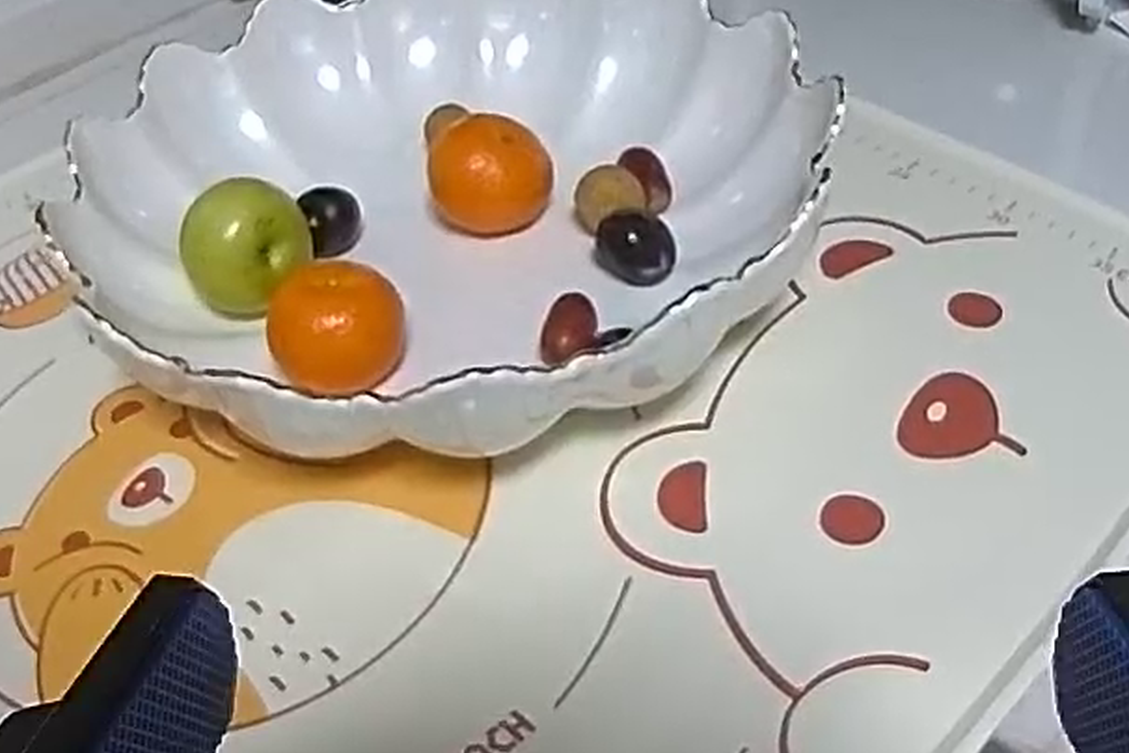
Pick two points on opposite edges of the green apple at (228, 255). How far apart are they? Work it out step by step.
True span ≈ 4.6 cm
Edge pixels: (197, 291), (285, 192)
Span in the image = √((285 - 197)² + (291 - 192)²) = 132 px
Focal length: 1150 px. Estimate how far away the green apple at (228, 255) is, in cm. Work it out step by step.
Depth = focal length · true span / span in the image = 1150 · 4.6 / 132 = 40.1 cm
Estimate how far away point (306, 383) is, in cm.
35.6
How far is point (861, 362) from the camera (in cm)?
38.8
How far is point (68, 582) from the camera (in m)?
0.31
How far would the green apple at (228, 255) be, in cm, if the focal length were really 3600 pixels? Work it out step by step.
Depth = focal length · true span / span in the image = 3600 · 4.6 / 132 = 125.5 cm
